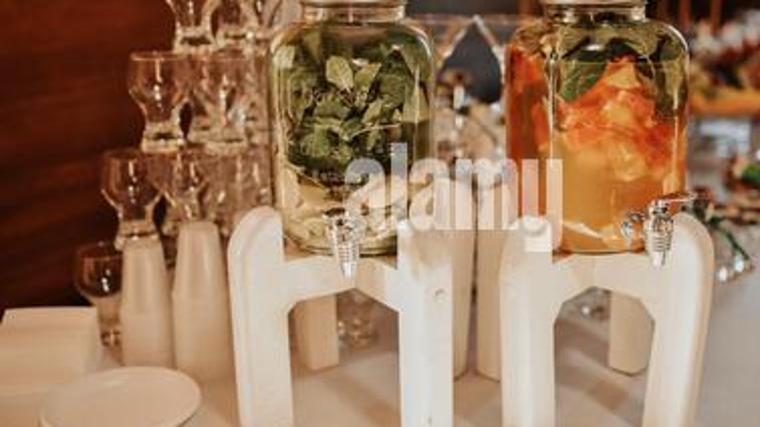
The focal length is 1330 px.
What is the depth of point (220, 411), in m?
1.358
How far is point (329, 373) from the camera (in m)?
1.460
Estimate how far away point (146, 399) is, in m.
1.359
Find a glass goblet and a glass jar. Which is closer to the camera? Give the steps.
Glass goblet: pixel (226, 99), depth ~ 151.8 cm
Glass jar: pixel (599, 107), depth ~ 126.4 cm
Compare the depths: 126.4 < 151.8
Closer to the camera: glass jar
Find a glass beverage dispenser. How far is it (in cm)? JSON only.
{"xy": [349, 115], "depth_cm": 124.8}
